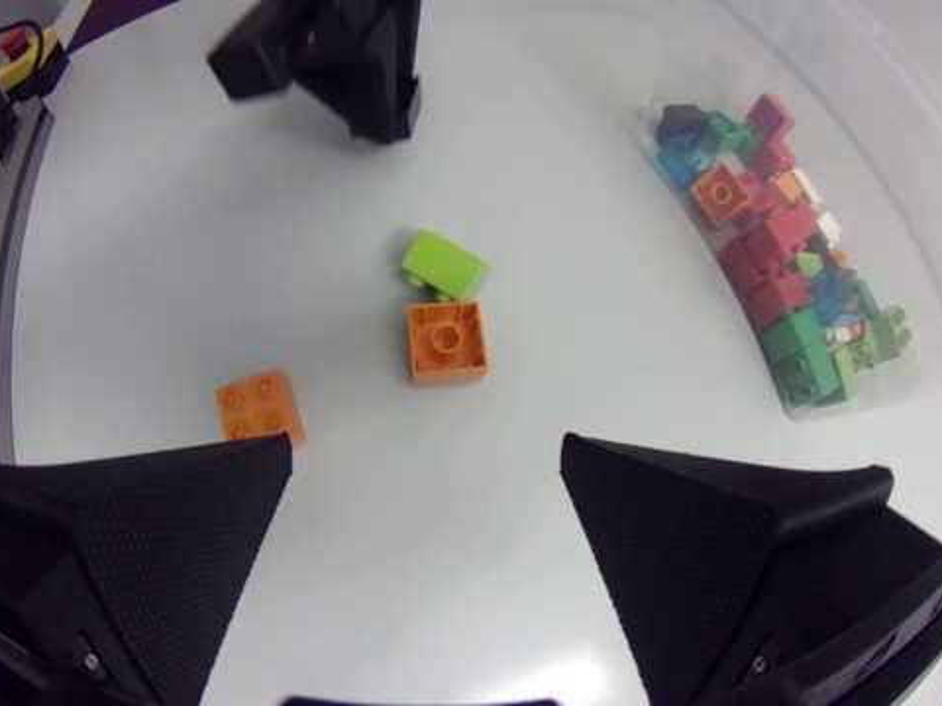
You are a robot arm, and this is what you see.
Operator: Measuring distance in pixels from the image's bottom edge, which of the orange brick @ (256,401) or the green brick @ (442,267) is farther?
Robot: the green brick
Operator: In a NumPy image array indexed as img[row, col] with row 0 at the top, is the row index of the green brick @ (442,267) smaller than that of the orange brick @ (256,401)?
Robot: yes
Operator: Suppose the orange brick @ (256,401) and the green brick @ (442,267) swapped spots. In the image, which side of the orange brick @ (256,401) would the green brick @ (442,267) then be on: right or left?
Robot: left
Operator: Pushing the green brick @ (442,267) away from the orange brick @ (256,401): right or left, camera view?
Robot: right
